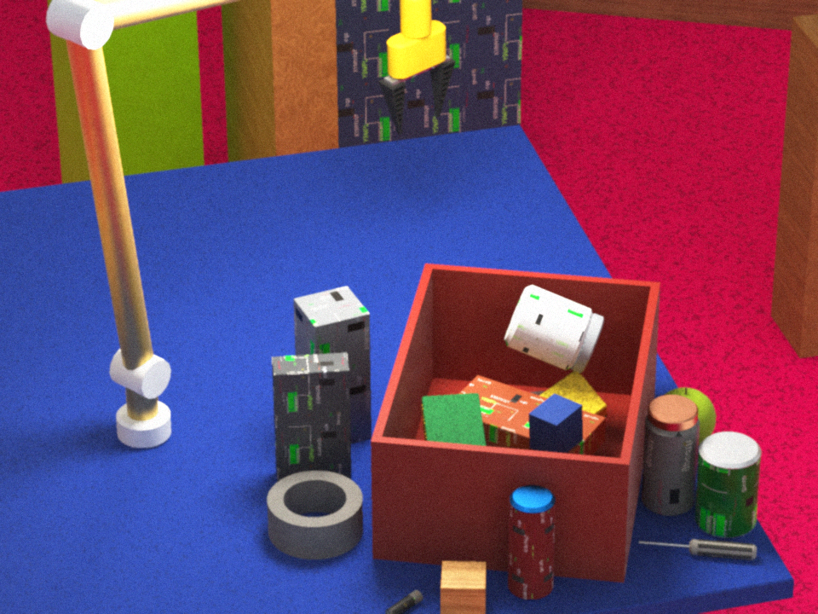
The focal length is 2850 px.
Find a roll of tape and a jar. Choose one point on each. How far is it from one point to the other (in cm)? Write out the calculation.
Roll of tape: pixel (319, 530), depth ≈ 337.1 cm
Jar: pixel (554, 329), depth ≈ 349.7 cm
Difference across the image ≈ 36.9 cm
Depth difference = 349.7 - 337.1 = 12.6 cm
Distance = √(difference across the image² + depth difference²) = √(36.9² + 12.6²) = 39.0 cm
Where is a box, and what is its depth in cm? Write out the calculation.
Position in the image: (312, 414)
Edges: (274, 418), (349, 416)
Apparent size = √((349 - 274)² + (418 - 416)²) = 75 px
Real size ≈ 9.1 cm
Depth = focal length · real size / apparent size = 2850 · 9.1 / 75 = 345.8 cm
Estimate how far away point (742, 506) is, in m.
3.398
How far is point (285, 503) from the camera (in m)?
3.433
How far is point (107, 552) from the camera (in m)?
3.409
